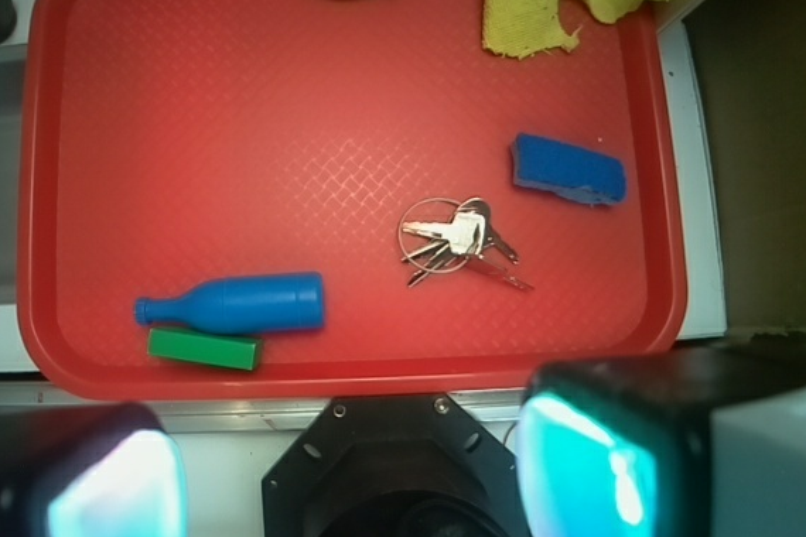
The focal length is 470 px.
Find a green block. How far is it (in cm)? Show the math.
Location: (204, 349)
Opposite edges: (149, 341), (257, 355)
Span in pixels = sqrt((257 - 149)**2 + (355 - 341)**2) = 109 px
Actual span ~ 6.1 cm
Depth = focal length * actual span / span in pixels = 470 * 6.1 / 109 = 26.3 cm
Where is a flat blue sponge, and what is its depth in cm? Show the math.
Location: (567, 170)
Opposite edges: (562, 197), (577, 146)
Span in pixels = sqrt((577 - 562)**2 + (197 - 146)**2) = 53 px
Actual span ~ 3.2 cm
Depth = focal length * actual span / span in pixels = 470 * 3.2 / 53 = 28.4 cm
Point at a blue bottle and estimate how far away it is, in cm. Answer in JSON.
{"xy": [239, 303], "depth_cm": 25.3}
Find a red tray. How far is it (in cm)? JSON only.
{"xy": [48, 133], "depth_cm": 28.1}
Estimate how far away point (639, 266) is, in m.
0.28
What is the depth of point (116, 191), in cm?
28.5
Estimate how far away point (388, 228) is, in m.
0.28
